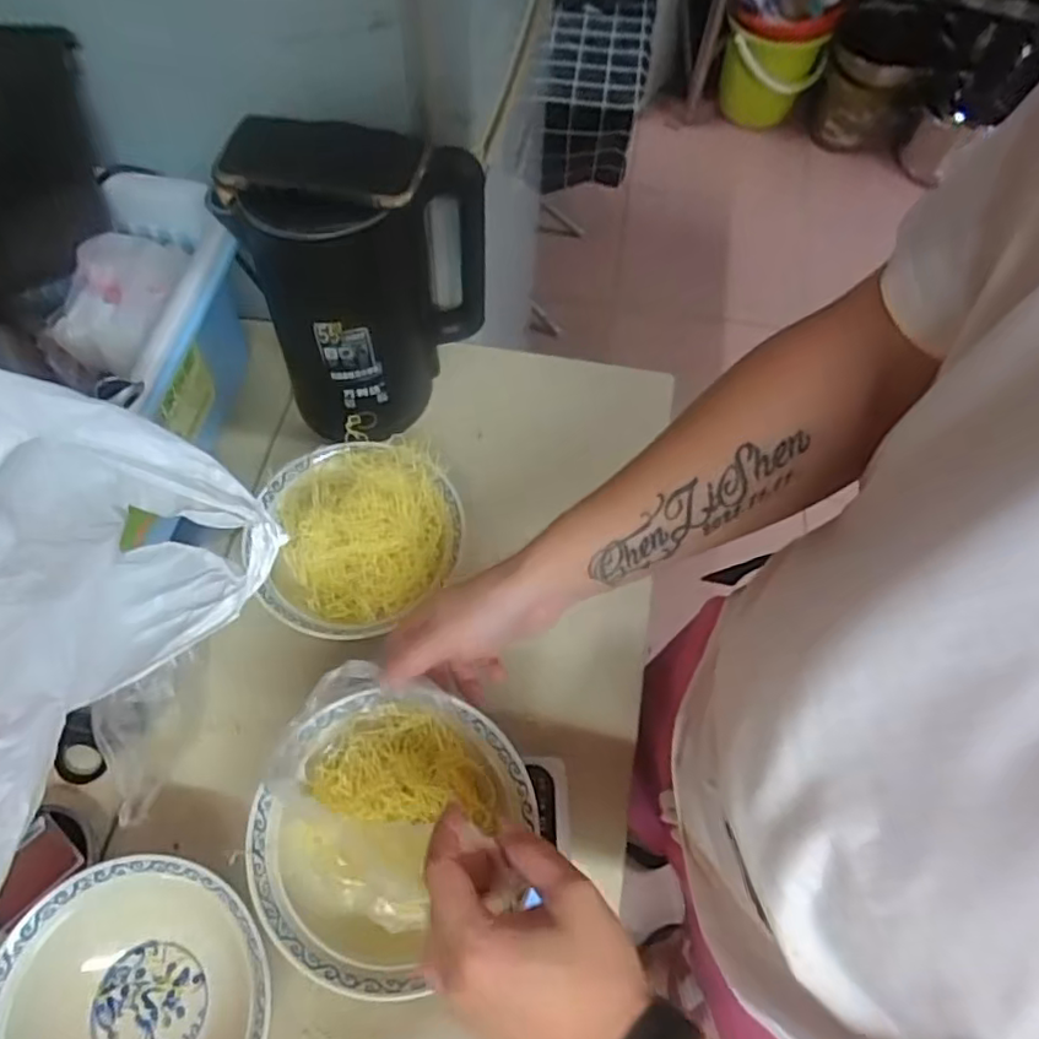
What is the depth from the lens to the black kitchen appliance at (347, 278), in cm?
66.6
